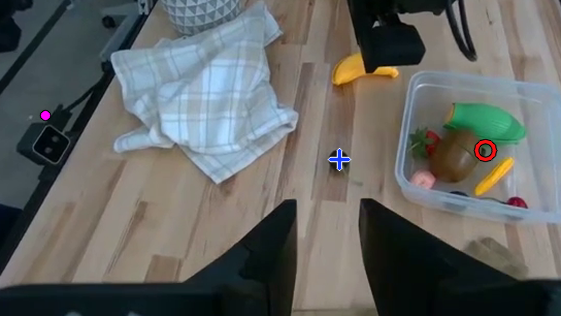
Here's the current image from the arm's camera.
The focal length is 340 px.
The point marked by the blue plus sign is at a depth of 42cm.
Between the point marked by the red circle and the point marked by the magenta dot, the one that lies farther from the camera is the point marked by the magenta dot.
